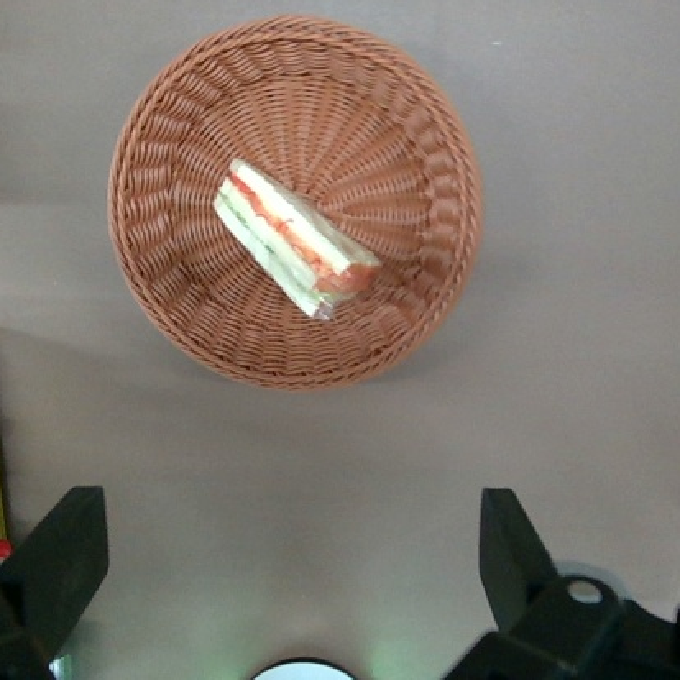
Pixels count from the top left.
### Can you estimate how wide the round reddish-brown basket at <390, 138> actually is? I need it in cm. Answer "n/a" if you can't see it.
29.0 cm

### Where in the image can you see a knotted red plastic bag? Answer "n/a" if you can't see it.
n/a

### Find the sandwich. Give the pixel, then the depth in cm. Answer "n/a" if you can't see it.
<298, 237>, 45.9 cm

